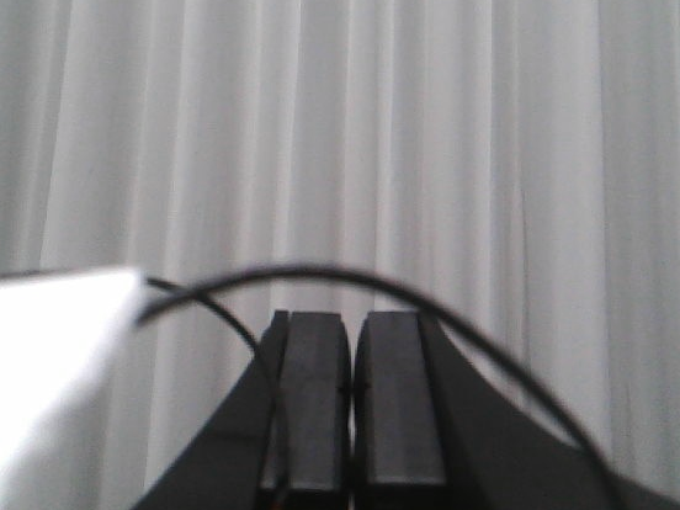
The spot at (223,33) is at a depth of 833 mm.
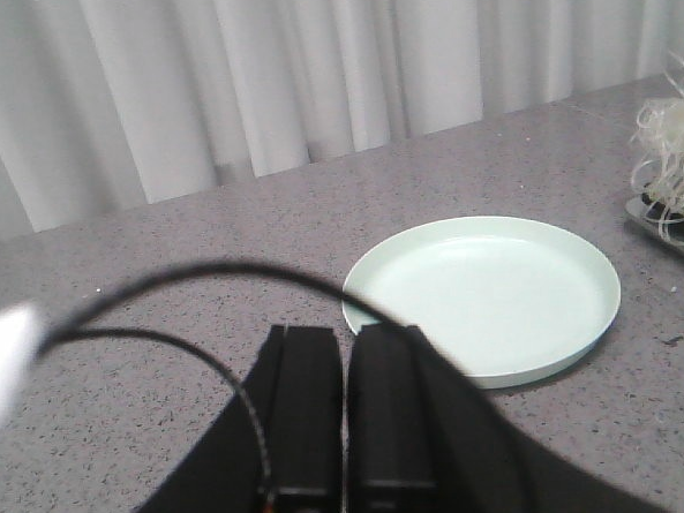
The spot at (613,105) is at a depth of 714 mm.
